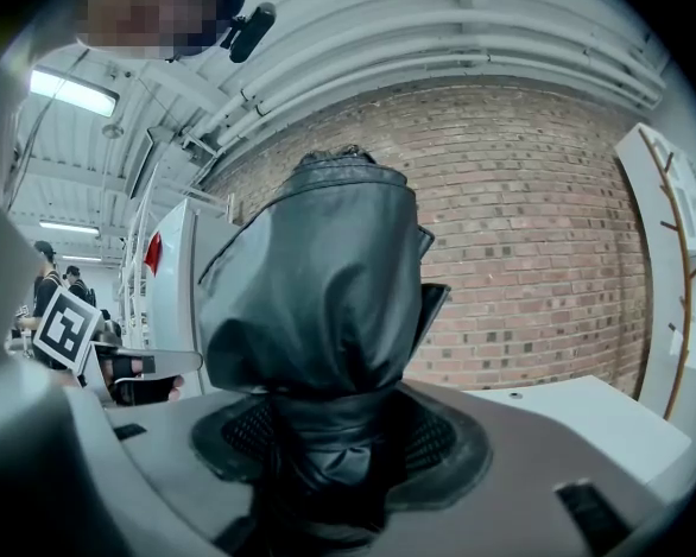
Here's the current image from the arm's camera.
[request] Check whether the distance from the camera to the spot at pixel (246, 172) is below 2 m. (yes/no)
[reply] yes
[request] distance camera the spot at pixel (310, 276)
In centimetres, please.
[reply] It's about 7.2 cm away.
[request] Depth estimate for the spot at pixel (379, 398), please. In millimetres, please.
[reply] About 80 mm.
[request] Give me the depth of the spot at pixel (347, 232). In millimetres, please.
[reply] The spot at pixel (347, 232) sits about 74 mm away.
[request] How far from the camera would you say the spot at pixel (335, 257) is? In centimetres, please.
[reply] Roughly 7.2 cm.
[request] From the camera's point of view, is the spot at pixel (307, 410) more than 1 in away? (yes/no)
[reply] yes
